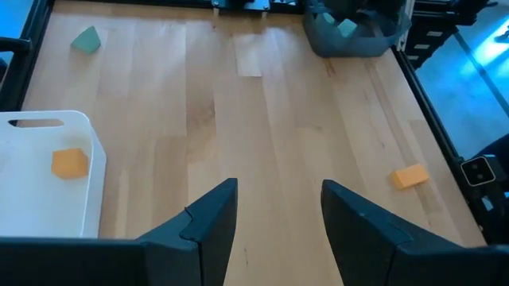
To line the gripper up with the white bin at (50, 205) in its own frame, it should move 0.28 metres left and 0.13 metres down.
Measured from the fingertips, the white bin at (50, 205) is 0.37 metres away.
